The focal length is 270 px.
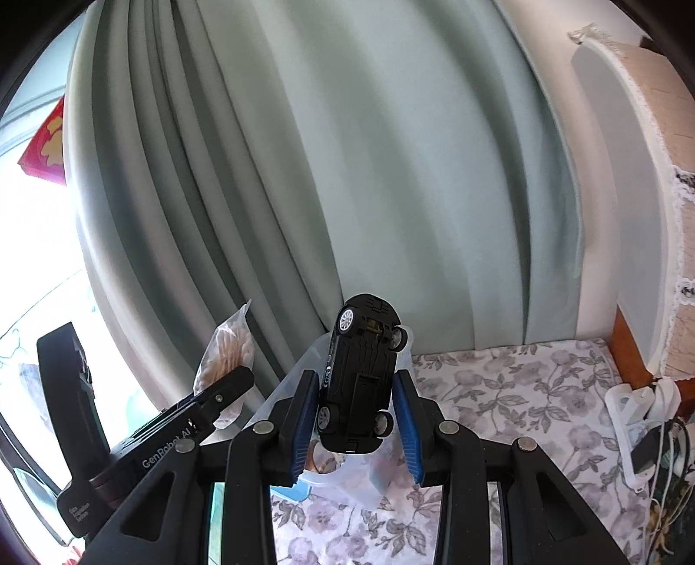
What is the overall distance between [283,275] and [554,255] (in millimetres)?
535

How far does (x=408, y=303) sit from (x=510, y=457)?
18.23 inches

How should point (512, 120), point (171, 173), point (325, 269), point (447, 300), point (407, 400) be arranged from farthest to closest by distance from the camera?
point (325, 269) → point (447, 300) → point (171, 173) → point (512, 120) → point (407, 400)

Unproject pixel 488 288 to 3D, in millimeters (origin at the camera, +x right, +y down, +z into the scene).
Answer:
(242, -31, 434)

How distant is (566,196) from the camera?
0.952 feet

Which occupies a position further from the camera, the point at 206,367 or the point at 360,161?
the point at 360,161

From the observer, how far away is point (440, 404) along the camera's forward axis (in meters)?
0.467

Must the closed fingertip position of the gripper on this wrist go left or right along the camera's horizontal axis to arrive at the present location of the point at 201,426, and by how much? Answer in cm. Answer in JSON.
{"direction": "left", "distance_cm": 8.0}

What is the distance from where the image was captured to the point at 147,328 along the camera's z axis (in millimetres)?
306

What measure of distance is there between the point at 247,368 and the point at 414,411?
14.0cm

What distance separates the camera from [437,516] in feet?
0.918

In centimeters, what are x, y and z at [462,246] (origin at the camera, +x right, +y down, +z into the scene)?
(18.7, -10.1, 42.0)

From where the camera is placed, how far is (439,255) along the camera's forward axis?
0.462 m

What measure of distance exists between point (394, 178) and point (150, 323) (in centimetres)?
44.3

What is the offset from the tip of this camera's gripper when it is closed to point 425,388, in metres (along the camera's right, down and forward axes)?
(0.152, 0.136, 0.399)

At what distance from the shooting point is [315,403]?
10.6cm

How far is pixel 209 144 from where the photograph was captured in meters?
0.410

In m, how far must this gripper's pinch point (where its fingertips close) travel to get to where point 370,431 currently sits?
0.028

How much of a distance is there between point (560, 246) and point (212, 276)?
1.989 feet

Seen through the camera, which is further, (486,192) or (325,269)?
(325,269)

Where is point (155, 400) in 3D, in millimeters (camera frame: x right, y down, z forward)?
(-346, 167, 353)

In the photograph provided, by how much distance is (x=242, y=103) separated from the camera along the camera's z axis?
0.391 metres

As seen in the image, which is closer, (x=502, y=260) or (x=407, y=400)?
(x=407, y=400)

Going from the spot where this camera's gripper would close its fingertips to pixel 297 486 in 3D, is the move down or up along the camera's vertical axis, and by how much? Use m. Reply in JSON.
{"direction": "down", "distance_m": 0.192}

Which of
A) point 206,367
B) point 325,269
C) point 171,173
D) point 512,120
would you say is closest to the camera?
point 206,367

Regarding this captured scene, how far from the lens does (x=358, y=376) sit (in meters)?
0.114

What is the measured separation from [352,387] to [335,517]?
1.235ft
